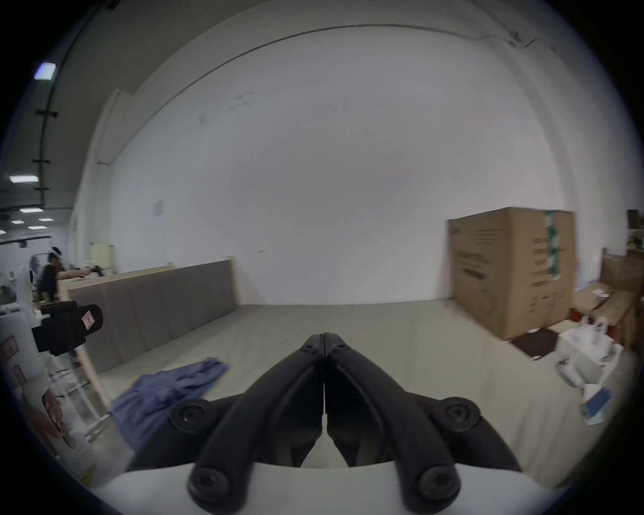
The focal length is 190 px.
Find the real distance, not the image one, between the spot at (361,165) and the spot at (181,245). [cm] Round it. The distance is about 180 centimetres.
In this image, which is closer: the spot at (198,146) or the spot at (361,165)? The nearer one is the spot at (361,165).
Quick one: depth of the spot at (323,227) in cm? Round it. Somewhere near 122 centimetres.
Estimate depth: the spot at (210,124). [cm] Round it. 138 centimetres.
